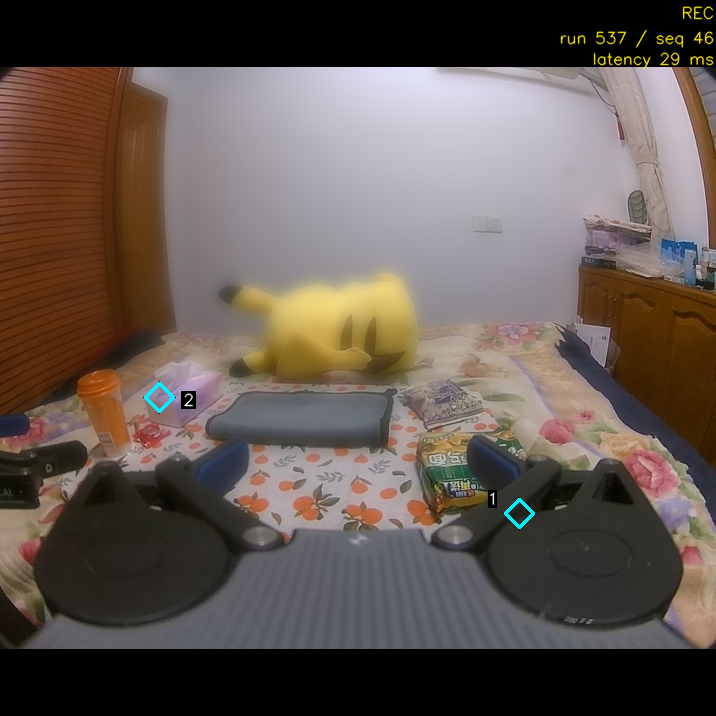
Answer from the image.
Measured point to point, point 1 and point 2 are 0.63 m apart.
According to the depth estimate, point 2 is 0.54 m from the camera.
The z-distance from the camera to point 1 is 0.06 m.
